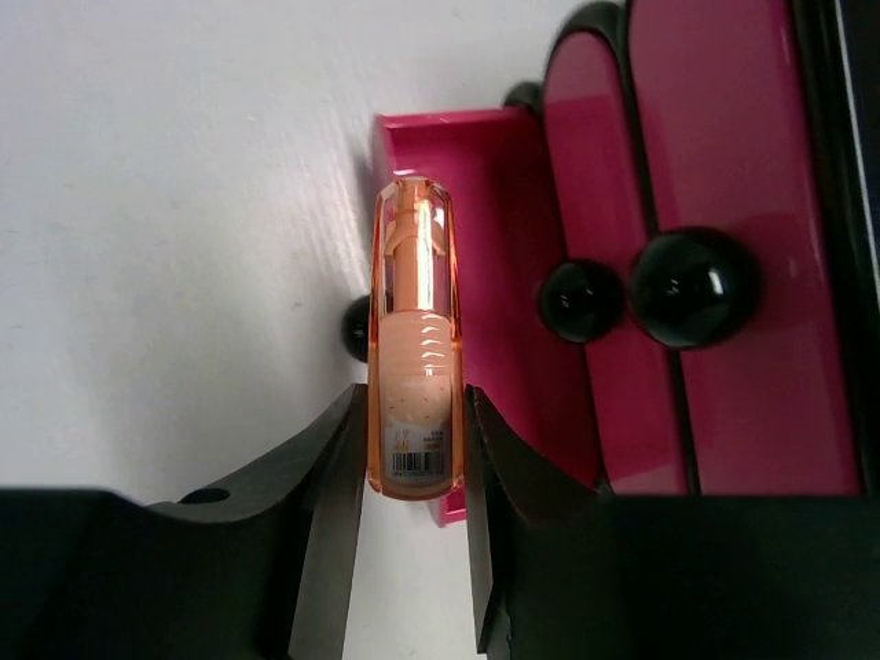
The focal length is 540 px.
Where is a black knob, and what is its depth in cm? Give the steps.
Pixel: (695, 285)
Edge pixels: (630, 288), (759, 288)
Apparent size = 759 - 630 = 129 px
Physical size ≈ 2.9 cm
Depth = focal length * physical size / apparent size = 540 * 2.9 / 129 = 12.1 cm
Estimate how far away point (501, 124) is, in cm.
23.5
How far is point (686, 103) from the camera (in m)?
0.137
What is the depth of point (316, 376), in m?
0.259
